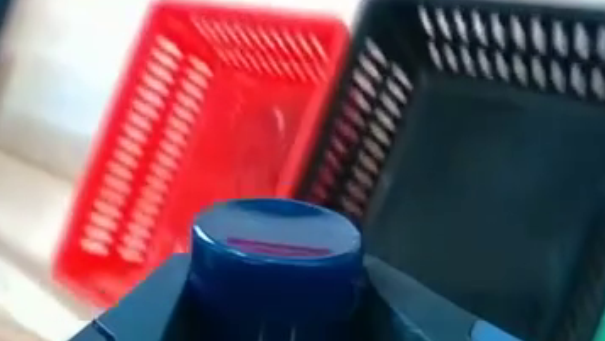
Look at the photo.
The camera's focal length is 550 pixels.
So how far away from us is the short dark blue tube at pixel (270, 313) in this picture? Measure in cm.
8.1 centimetres

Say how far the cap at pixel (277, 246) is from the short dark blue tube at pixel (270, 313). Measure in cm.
1.0 centimetres

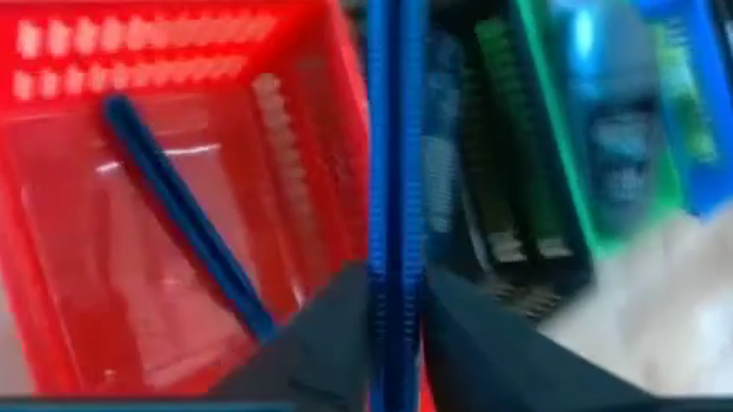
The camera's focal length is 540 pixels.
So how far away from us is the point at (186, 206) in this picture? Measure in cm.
19.0 centimetres

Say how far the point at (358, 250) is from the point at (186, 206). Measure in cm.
6.3 centimetres

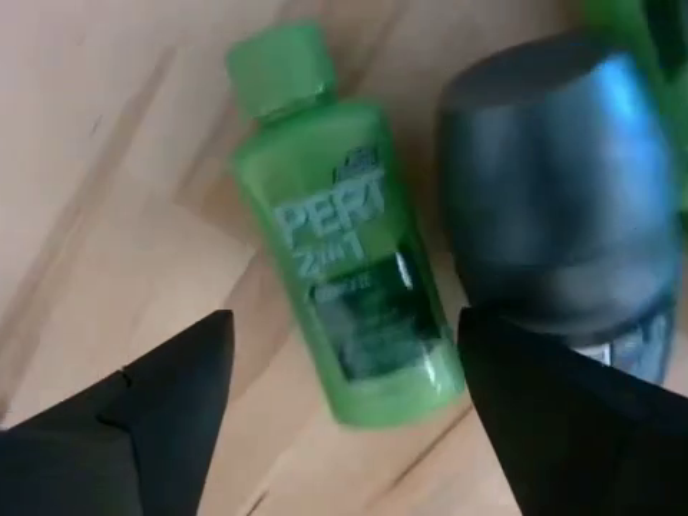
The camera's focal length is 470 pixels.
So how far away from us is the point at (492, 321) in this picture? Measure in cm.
9.8 centimetres

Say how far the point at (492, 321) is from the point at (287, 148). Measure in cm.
5.5 centimetres

